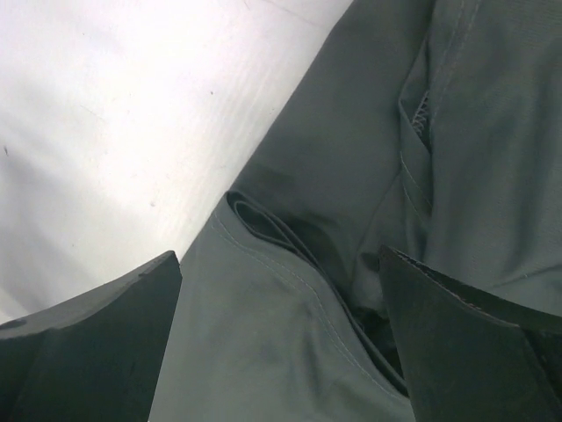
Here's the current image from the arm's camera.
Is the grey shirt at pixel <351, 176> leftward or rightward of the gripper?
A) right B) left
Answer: A
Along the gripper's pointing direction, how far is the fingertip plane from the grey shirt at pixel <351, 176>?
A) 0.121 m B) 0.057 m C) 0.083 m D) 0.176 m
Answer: B
